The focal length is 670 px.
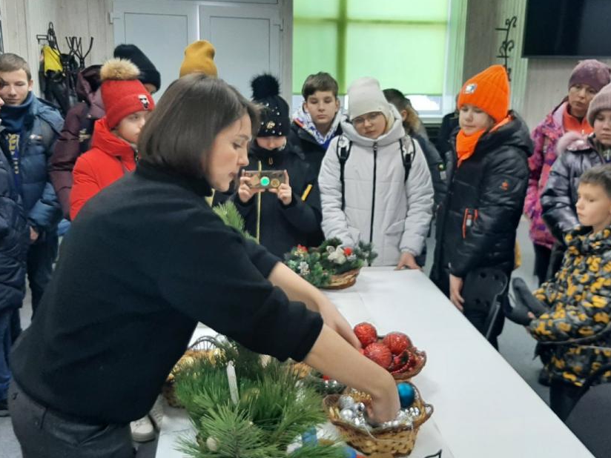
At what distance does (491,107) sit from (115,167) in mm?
1497

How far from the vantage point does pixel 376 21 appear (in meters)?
7.04

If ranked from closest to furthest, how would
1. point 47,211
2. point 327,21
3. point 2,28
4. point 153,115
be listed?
point 153,115, point 47,211, point 2,28, point 327,21

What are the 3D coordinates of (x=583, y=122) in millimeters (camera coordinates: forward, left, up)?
(3597, -1517, 580)

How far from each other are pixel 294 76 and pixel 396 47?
117 cm

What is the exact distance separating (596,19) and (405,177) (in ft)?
14.1

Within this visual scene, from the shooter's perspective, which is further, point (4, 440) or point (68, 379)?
point (4, 440)

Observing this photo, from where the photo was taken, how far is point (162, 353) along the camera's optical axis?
1212 millimetres

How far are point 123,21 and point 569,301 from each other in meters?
5.42

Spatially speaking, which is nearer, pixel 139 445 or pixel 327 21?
pixel 139 445

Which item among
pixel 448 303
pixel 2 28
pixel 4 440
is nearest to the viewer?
pixel 448 303

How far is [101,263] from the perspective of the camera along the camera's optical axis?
114 centimetres

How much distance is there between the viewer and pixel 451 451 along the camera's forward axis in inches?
55.4

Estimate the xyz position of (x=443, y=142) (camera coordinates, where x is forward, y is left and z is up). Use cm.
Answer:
(589, -122, 77)

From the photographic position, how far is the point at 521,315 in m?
2.17

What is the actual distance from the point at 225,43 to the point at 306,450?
19.3 feet

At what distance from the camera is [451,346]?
76.6 inches

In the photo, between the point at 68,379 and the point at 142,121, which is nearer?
the point at 68,379

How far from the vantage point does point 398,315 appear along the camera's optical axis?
2175mm

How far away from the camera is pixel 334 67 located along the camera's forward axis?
707cm

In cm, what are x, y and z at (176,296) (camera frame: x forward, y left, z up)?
(108, 21, -11)

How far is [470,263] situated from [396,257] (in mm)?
307

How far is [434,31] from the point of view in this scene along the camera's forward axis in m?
7.17
